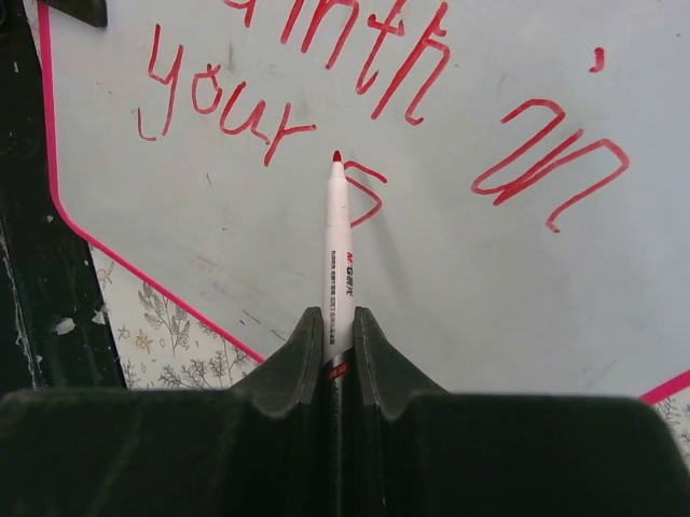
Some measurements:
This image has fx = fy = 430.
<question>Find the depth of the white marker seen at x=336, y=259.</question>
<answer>About 13.5 centimeters.</answer>
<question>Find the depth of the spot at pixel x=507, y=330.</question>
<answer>About 19.3 centimeters.</answer>
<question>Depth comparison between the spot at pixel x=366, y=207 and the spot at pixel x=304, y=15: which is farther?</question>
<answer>The spot at pixel x=366, y=207.</answer>
